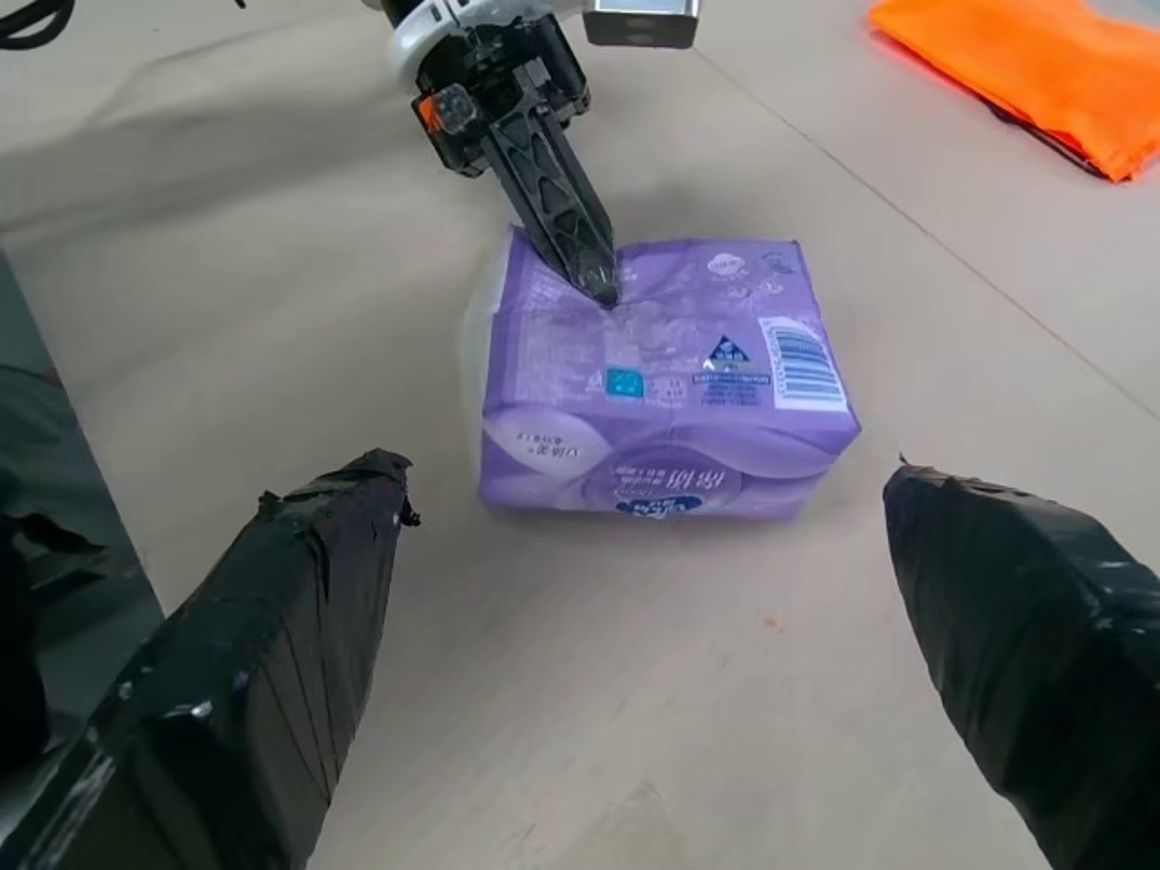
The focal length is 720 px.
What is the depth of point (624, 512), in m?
0.23
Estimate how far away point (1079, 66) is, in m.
0.41
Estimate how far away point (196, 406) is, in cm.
25.3
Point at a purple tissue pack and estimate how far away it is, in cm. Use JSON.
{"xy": [695, 397], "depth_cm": 20.5}
